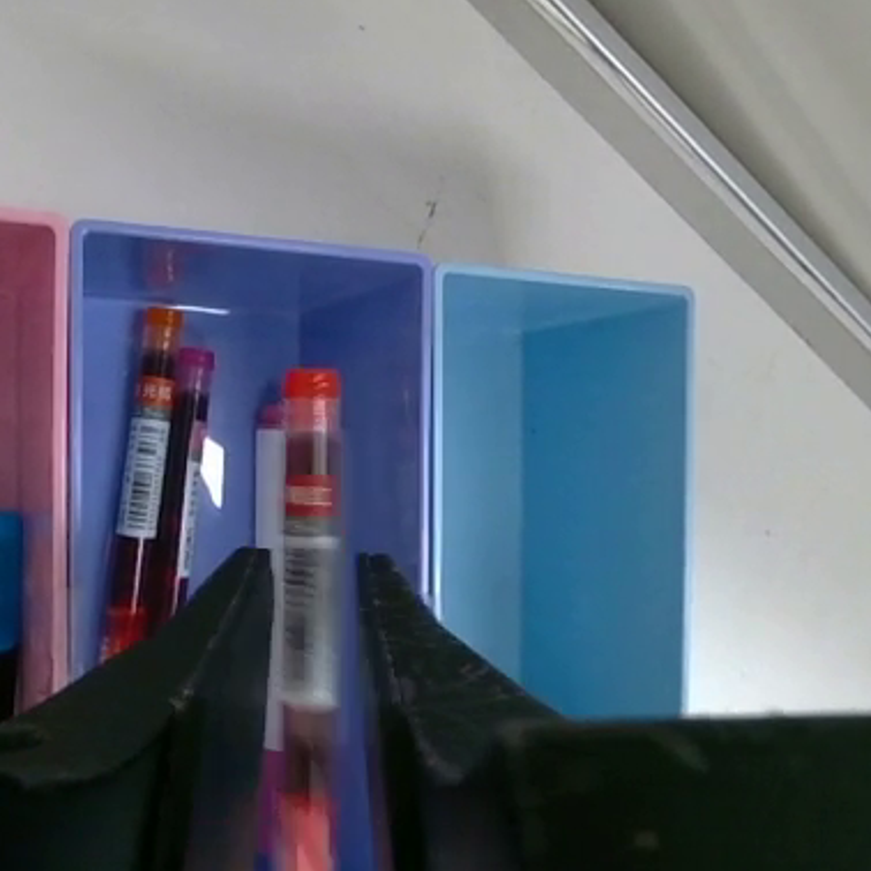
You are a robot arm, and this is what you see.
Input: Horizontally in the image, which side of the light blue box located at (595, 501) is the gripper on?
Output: Left
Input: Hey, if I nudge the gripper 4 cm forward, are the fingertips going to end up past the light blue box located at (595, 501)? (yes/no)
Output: No
